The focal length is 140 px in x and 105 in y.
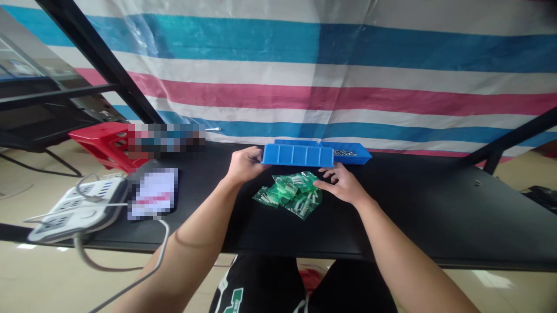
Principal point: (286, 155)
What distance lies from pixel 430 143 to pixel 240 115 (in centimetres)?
70.5

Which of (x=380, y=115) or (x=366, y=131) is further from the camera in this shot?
(x=366, y=131)

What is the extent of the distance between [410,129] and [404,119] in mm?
71

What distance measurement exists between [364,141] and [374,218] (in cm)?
39.7

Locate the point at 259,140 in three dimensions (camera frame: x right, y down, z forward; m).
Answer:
(-0.094, -0.068, 0.489)

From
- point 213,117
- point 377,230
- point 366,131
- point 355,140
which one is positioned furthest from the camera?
point 355,140

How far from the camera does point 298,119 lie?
1.406ft

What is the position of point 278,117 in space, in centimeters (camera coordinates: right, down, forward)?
(-2.5, -15.1, 41.9)

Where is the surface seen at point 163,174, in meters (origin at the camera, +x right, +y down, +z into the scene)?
(-0.324, 0.070, 0.367)

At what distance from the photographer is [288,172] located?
1.447 feet

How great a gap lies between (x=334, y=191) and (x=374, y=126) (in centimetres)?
35.9

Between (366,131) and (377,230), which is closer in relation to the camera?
(377,230)

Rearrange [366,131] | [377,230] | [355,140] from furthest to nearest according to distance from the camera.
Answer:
[355,140] → [366,131] → [377,230]

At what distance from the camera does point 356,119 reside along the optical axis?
17.68 inches

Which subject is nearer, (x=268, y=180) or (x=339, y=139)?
(x=268, y=180)

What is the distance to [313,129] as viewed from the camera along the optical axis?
469mm

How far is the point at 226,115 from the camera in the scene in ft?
1.356

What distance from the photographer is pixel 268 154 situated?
0.874 ft

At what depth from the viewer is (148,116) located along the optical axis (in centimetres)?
42.1

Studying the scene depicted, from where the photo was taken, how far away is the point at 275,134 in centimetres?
48.4

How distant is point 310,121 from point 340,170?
23.0 cm

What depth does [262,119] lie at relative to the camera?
1.394ft

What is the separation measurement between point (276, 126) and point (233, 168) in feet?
0.832
